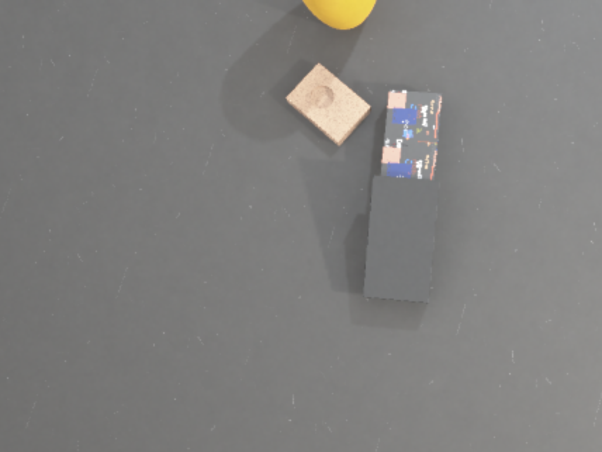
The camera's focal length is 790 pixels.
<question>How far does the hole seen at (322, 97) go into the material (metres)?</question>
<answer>0.005</answer>
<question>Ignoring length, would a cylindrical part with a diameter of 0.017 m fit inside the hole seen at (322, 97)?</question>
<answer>yes</answer>
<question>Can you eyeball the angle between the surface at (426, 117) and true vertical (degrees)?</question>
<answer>90</answer>
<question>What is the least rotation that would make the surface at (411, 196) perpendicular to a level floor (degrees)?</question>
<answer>76</answer>
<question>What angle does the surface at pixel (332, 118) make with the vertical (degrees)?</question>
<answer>90</answer>
